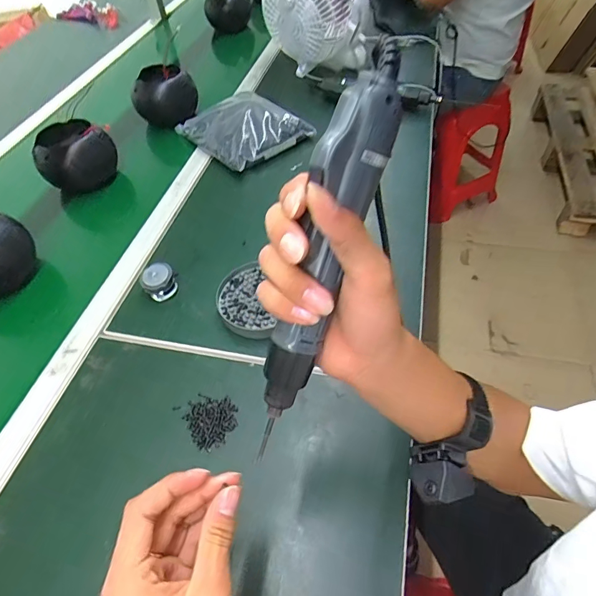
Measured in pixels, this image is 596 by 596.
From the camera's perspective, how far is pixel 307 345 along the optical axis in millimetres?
251

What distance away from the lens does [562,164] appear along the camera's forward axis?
5.690ft

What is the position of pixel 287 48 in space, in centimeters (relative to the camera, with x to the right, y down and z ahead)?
(-2.6, -58.8, 97.0)

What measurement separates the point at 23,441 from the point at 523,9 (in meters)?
1.521

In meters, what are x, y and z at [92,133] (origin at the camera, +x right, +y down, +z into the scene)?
(-0.357, -0.286, 0.715)

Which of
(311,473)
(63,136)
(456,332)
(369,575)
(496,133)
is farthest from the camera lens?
(496,133)

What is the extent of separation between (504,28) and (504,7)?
72 millimetres

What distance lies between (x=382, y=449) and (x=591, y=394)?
1103 millimetres

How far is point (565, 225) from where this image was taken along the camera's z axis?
5.191ft

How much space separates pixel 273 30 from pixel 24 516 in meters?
1.033

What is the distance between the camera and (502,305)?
1.426 m

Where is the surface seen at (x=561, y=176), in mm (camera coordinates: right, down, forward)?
(1121, -519, 1750)

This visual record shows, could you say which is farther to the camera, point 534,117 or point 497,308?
point 534,117

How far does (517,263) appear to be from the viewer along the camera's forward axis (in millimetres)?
1543

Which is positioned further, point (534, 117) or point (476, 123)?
point (534, 117)

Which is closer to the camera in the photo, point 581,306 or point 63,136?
point 63,136

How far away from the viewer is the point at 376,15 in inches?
42.97

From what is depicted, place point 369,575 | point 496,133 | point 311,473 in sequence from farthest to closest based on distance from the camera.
point 496,133 > point 311,473 > point 369,575

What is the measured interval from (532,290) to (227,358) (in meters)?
1.314

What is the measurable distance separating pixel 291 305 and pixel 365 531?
0.269 meters

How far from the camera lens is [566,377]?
124.3 centimetres

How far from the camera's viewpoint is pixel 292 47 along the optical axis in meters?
0.955

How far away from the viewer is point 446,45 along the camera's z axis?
47.42 inches
